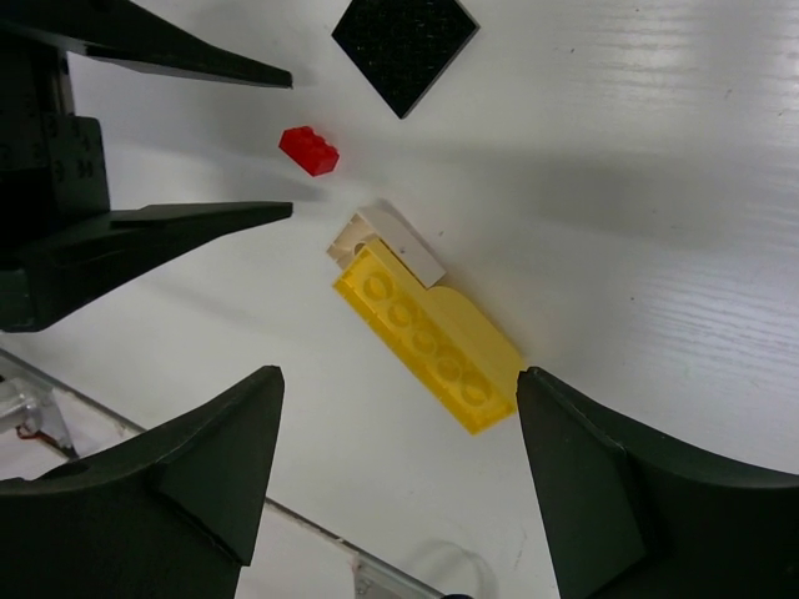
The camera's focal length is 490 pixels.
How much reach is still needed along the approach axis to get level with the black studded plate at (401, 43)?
about 5.1 inches
